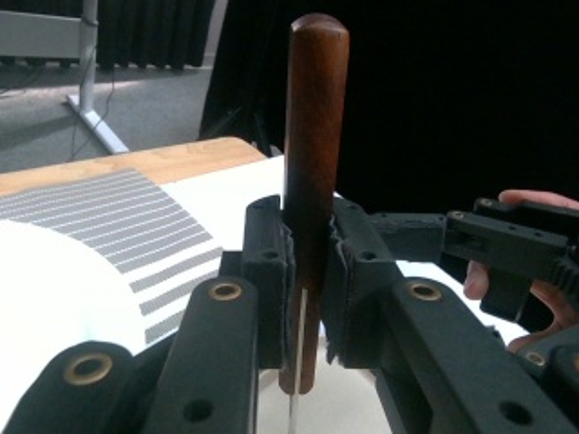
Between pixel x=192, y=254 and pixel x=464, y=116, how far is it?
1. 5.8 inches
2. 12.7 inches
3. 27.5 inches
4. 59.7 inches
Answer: 3
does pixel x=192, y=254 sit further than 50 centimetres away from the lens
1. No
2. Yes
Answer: 1
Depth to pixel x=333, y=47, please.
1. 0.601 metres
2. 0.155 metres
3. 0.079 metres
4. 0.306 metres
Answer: 3
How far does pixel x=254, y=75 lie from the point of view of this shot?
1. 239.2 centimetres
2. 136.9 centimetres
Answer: 2
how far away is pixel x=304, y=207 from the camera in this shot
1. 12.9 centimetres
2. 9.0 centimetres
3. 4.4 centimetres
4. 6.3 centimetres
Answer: 2
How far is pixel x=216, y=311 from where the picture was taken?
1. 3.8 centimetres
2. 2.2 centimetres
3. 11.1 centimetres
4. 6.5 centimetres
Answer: 4
